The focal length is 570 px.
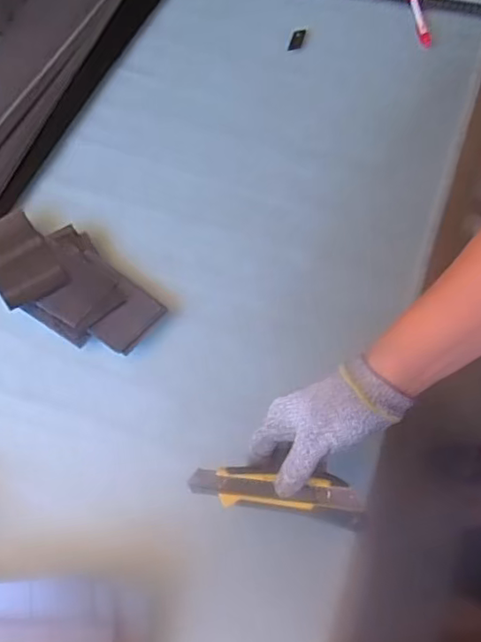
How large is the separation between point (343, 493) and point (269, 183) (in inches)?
17.33

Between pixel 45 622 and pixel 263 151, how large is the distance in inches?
24.15

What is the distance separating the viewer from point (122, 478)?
1.797ft

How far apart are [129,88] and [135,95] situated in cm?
1.4

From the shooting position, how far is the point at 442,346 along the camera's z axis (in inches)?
16.63

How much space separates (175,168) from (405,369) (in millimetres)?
463

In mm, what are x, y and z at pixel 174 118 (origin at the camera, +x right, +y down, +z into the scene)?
(-88, -264, 813)

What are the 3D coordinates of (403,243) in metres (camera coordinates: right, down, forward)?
(0.196, -0.086, 0.706)

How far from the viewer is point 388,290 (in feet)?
2.23

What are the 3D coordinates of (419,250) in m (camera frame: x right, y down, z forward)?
(0.214, -0.077, 0.700)

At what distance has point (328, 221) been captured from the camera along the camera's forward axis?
2.396 ft

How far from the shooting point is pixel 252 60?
2.886 ft

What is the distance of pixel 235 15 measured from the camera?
91.5 centimetres

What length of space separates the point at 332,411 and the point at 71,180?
1.588 ft

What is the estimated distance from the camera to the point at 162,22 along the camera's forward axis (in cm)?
90.2

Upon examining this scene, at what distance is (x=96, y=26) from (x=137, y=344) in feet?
1.73

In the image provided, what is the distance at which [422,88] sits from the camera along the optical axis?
853mm

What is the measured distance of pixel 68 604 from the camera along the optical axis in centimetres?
45.0
